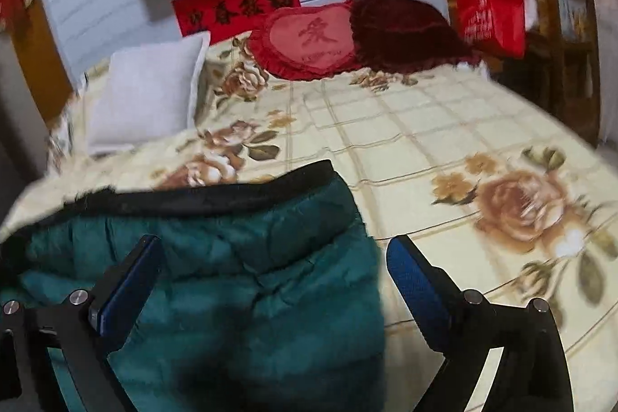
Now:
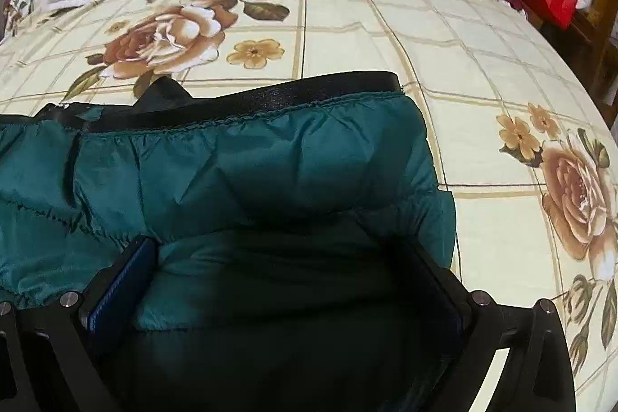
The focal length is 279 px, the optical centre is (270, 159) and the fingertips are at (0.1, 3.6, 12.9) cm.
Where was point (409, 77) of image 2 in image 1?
[359, 177]
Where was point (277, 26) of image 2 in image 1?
[272, 163]
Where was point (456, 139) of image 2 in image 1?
[395, 208]
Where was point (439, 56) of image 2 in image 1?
[387, 151]
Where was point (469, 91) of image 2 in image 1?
[409, 170]
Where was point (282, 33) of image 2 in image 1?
[275, 168]
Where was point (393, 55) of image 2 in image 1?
[351, 165]
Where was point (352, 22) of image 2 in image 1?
[321, 148]
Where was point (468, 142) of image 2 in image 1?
[405, 207]
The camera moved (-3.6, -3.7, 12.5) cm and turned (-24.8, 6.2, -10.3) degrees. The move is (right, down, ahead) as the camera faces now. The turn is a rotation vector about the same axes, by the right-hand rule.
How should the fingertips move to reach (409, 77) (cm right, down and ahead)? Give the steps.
Match in image 1: (359, 177)
Lens distortion: too large to triangulate
Depth ≈ 22.2 cm
Right of the camera ≈ 12.6 cm
Down from the camera ≈ -7.5 cm
From the fingertips = (right, down, depth) - fingertips = (12.6, -7.5, 22.2) - (0.1, 3.6, 12.9) = (12.5, -11.1, 9.3) cm
Between the fingers? no
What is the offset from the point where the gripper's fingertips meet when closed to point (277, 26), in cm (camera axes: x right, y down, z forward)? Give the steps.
Match in image 1: (272, 163)
Lens distortion: small
With the camera's turn undone = (272, 163) rotated by (24.8, -6.2, 10.3) degrees = (251, 33)
Parallax in x = 251 - 277 = -26 px
Pixels from centre = 251 - 270 = -19 px
Depth = (focal length × move right - pixels from centre × move ahead) / parallax = (279 × (-3.6) - (-19) × 12.5) / (-26) = (-1004.4 - (-237.5)) / (-26) = -766.9 / (-26) = 29.5 cm
Right of the camera ≈ 0.8 cm
Down from the camera ≈ -15.3 cm
From the fingertips = (right, down, depth) - fingertips = (0.8, -15.3, 29.5) - (0.1, 3.6, 12.9) = (0.7, -18.9, 16.6) cm
Between the fingers? no
